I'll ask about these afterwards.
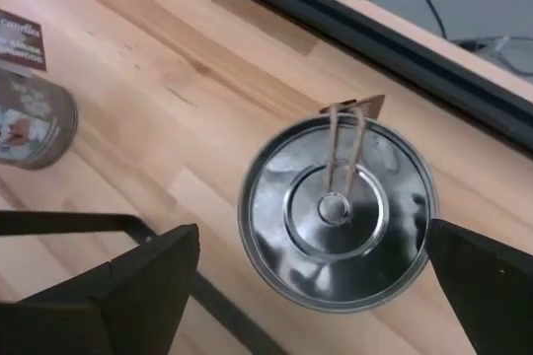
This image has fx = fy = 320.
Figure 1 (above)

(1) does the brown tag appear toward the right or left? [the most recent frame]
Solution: left
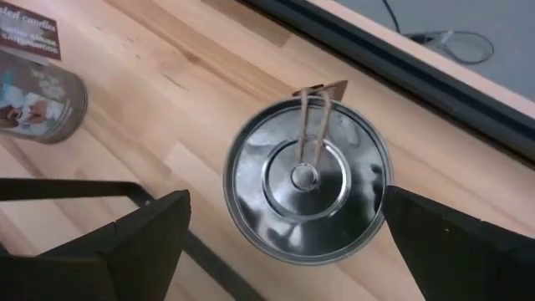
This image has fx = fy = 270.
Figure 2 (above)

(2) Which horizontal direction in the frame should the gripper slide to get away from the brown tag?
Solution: right
